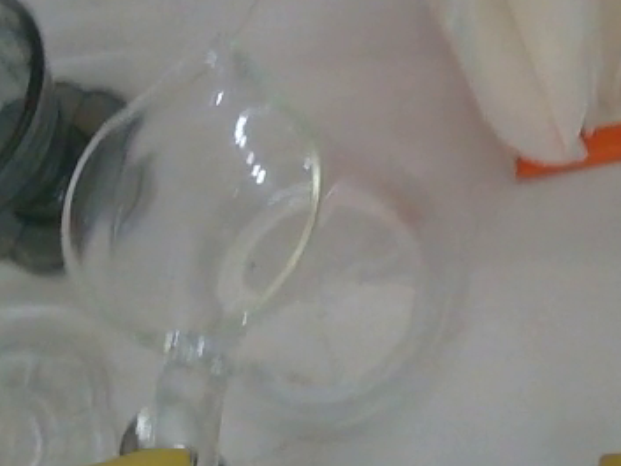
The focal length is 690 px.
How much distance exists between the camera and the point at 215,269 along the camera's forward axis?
0.302 metres

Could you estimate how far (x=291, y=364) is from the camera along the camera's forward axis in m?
0.280

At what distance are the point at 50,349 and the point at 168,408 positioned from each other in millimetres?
163

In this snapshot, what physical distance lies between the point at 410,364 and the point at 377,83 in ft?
0.407

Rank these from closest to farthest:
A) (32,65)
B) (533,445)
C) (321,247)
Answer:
(533,445), (32,65), (321,247)

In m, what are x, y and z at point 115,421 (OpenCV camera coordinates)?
(-0.081, 0.079, 0.300)

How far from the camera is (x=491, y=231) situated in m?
0.267

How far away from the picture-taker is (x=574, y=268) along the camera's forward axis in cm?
25.2

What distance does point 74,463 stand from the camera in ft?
0.986

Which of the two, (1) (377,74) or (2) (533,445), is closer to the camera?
(2) (533,445)

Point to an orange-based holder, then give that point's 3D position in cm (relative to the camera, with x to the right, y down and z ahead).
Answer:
[581,145], at (10.4, -3.4, 25.5)

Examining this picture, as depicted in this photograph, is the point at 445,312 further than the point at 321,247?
No

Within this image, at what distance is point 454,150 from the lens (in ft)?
0.926

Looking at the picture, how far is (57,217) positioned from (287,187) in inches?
4.34

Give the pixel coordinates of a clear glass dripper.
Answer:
(203, 220)

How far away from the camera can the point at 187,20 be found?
1.153 feet

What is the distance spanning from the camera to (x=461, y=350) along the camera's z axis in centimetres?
25.8

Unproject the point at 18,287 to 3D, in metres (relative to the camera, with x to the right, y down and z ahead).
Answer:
(-0.135, 0.026, 0.338)

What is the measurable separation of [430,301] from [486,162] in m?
0.061
